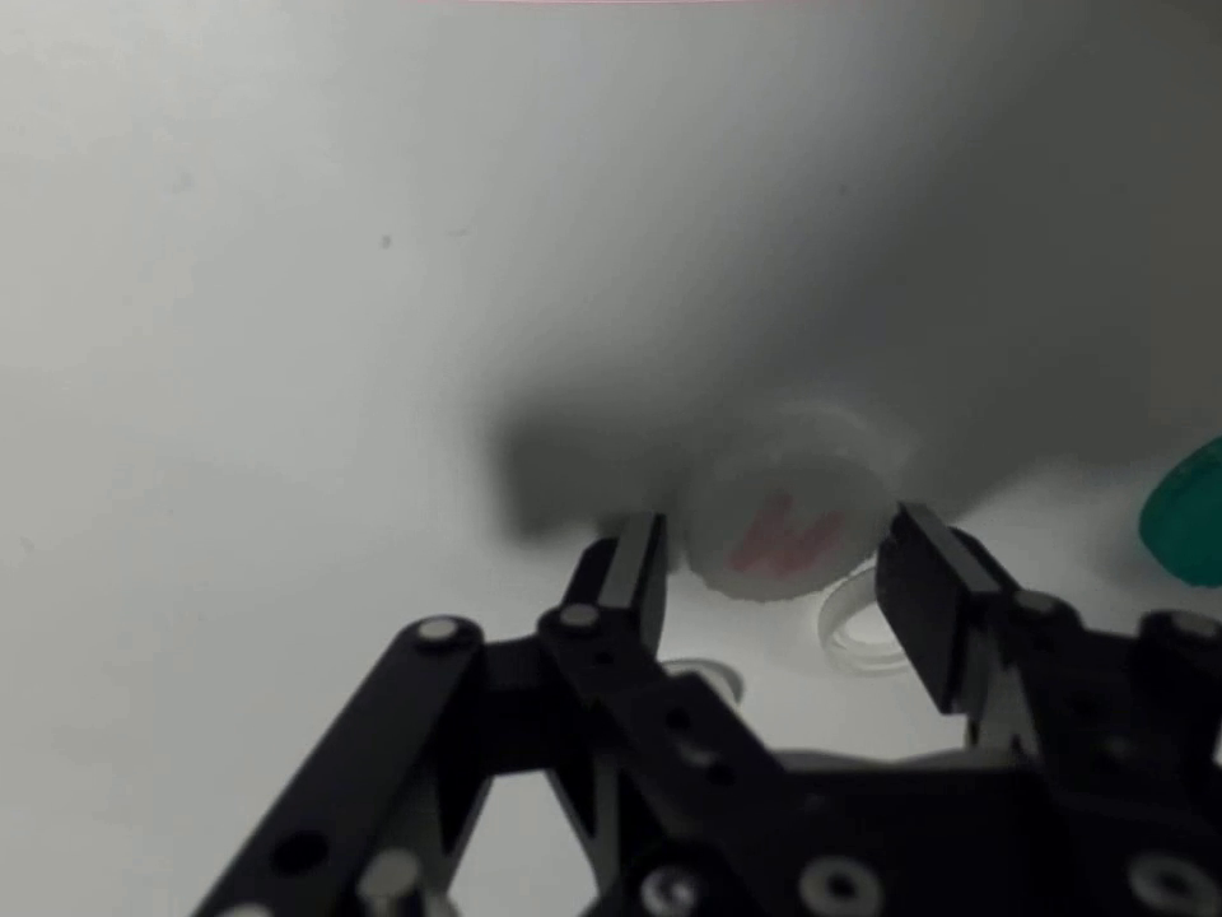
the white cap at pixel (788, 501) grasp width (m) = 0.04
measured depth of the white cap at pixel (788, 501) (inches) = 6
